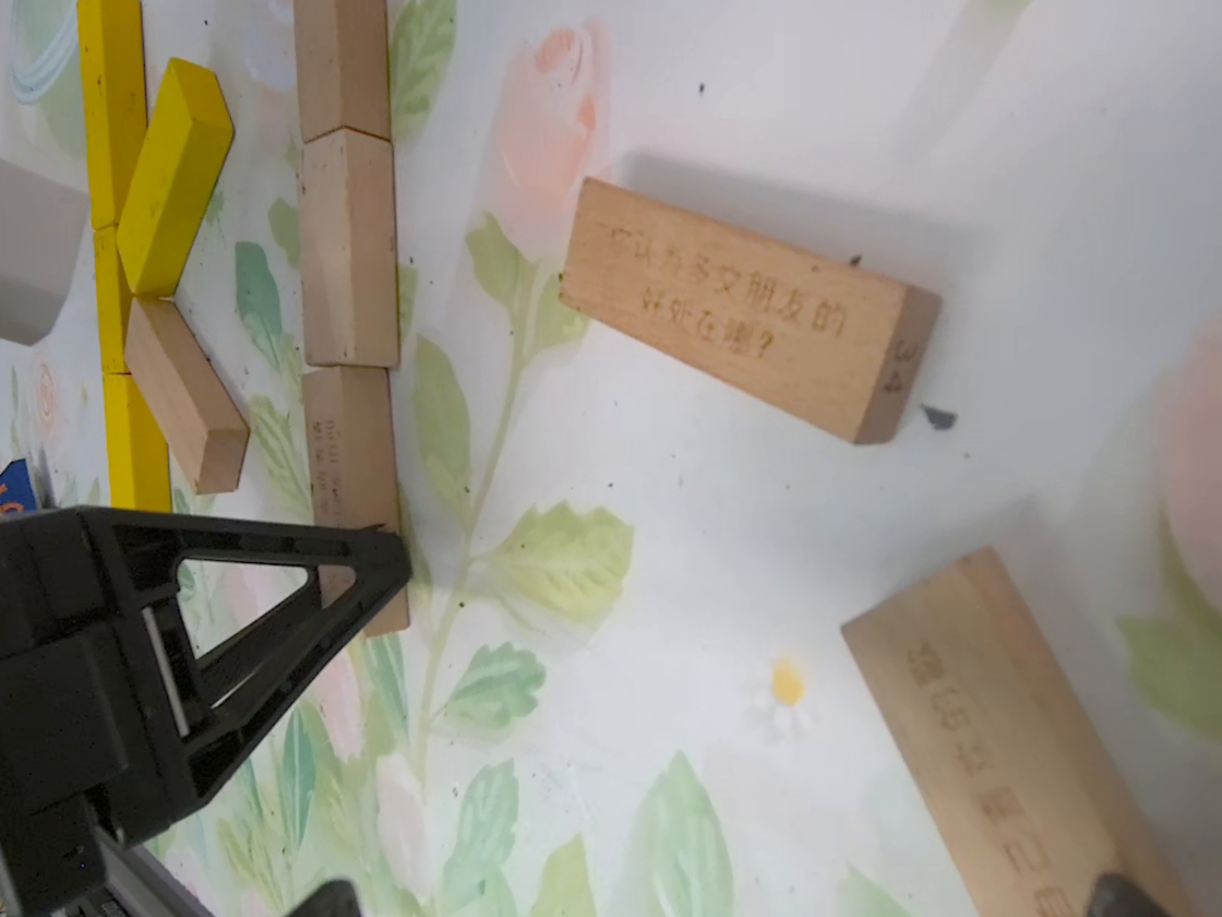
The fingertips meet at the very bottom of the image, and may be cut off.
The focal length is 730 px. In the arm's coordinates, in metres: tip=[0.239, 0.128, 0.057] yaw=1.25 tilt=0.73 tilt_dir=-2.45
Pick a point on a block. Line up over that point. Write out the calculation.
Block: at (809, 332)
Going straight down, the gripper lands at: (892, 758)
Error right in the picture ≈ -0.010 m
Error up in the picture ≈ 0.071 m
Picture right, in the arm's axes = (cos(yaw), sin(yaw)) = (cos(1.25), sin(1.25)) = (0.315, 0.949)
Picture up, in the arm's axes = (-sin(yaw), cos(yaw)) = (-0.949, 0.315)
Move = error right × picture right + error up × picture up = -0.010 × (0.315, 0.949) + 0.071 × (-0.949, 0.315) = (-0.071, 0.013) m
New position = tip + move = (0.239, 0.128) + (-0.071, 0.013) = (0.168, 0.141) m
Length of the move = √((-0.071)² + 0.013²) = 0.072 m
Lined up before moving (within 0.02 m)? 0.072 ≥ 0.02, so no
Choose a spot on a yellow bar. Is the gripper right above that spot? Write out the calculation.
Yellow bar: at (190, 122)
Going straight down, the gripper lands at: (892, 758)
Error right in the picture ≈ -0.265 m
Error up in the picture ≈ 0.154 m
Picture right, in the arm's axes = (cos(yaw), sin(yaw)) = (cos(1.25), sin(1.25)) = (0.315, 0.949)
Picture up, in the arm's axes = (-sin(yaw), cos(yaw)) = (-0.949, 0.315)
Move = error right × picture right + error up × picture up = -0.265 × (0.315, 0.949) + 0.154 × (-0.949, 0.315) = (-0.230, -0.203) m
New position = tip + move = (0.239, 0.128) + (-0.230, -0.203) = (0.009, -0.075) m
Length of the move = √((-0.230)² + (-0.203)²) = 0.307 m
Lined up (within 0.02 m)? 0.307 ≥ 0.02, so no
